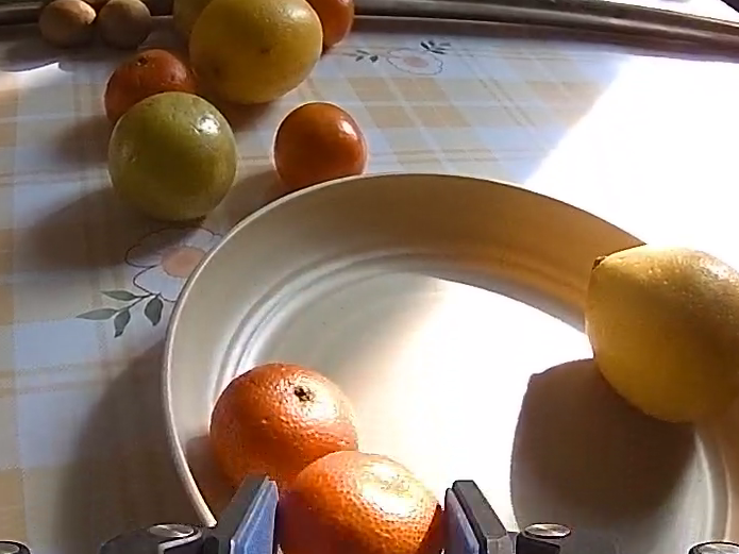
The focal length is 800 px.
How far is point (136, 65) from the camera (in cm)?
30.6
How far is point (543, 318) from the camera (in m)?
0.279
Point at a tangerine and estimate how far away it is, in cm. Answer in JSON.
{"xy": [320, 141], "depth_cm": 29.5}
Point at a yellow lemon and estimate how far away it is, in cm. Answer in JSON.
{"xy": [675, 329], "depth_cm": 22.3}
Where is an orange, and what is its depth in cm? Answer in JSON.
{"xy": [356, 520], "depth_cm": 13.3}
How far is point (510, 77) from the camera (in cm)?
42.9
